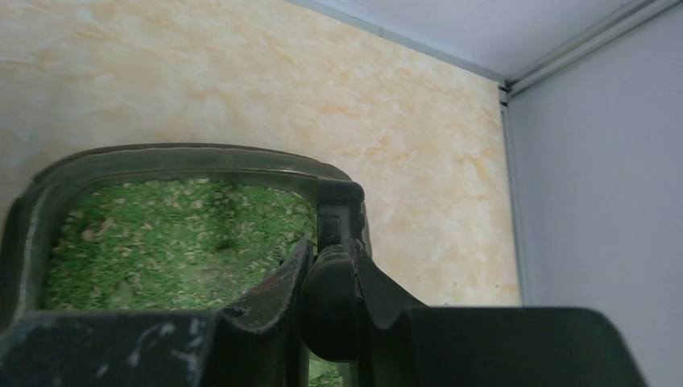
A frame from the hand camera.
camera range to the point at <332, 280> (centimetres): 9.5
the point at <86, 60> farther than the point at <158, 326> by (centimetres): 28.3
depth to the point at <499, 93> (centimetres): 59.1
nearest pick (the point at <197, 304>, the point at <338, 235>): point at <338, 235>
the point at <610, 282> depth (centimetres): 45.1
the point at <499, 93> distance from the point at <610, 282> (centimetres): 33.0
